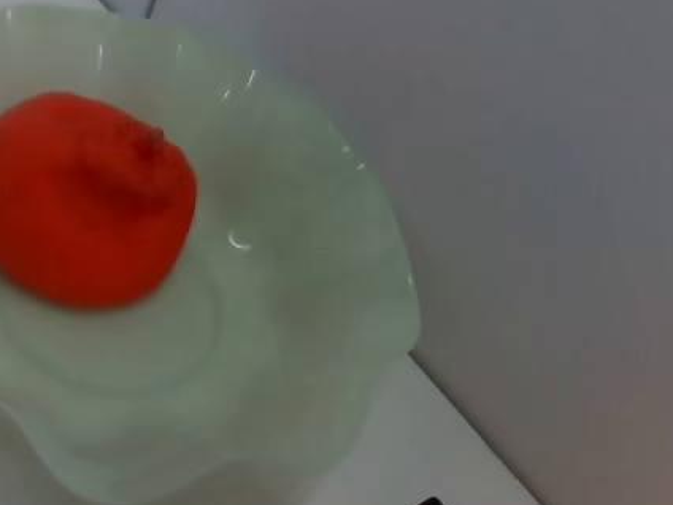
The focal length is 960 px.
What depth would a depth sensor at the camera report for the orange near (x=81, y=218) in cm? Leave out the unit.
33.9
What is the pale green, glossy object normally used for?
Holding or serving food
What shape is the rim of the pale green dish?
The rim is wavy and scalloped, curving around a rounded dish.
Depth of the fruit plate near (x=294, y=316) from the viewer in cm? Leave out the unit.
39.9
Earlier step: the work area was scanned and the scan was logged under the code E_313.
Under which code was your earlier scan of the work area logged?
E_313
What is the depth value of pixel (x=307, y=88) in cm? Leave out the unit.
42.6
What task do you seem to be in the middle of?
Placing or picking a red item in a dish
